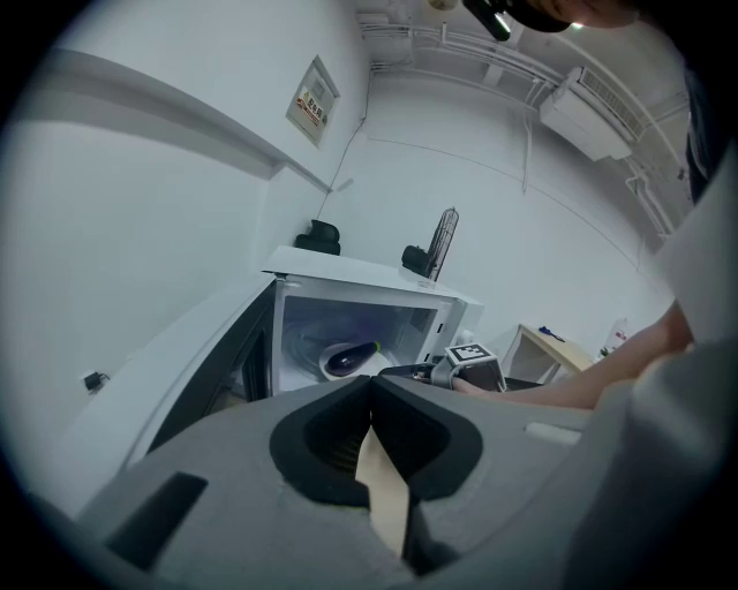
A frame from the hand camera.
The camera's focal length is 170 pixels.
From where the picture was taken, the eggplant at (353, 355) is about 1.1 ft away.
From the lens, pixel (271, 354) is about 0.7 ft away.
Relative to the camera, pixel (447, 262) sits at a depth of 5.1 ft.
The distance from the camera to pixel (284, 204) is 3.5 ft.
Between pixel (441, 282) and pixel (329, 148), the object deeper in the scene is pixel (441, 282).
